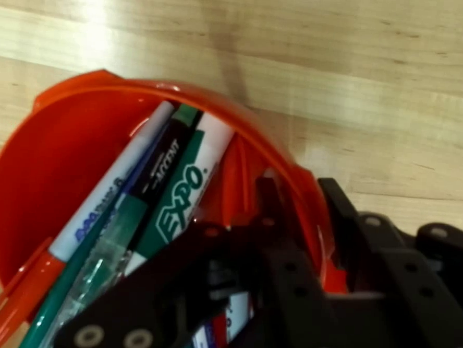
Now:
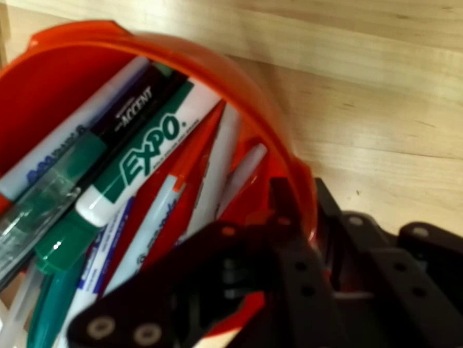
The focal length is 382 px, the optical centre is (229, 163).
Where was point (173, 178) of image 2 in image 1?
hidden
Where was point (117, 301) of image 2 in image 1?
on the gripper
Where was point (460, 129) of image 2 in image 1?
[458, 171]
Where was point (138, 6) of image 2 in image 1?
[118, 49]
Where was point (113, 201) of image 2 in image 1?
hidden
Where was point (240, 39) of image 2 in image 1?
[232, 85]
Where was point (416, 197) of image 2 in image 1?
hidden
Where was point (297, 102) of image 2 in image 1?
[294, 148]
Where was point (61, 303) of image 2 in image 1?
out of view
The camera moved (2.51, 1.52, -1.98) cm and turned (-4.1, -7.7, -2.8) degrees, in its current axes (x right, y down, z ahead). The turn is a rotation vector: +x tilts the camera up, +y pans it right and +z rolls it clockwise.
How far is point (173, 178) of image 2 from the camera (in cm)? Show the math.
Match in image 1: hidden, so can't triangulate
Depth by eye ≈ 16.6 cm
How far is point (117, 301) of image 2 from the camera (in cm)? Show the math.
Match in image 1: it moves with the camera, so can't triangulate
Depth by eye ≈ 8.9 cm
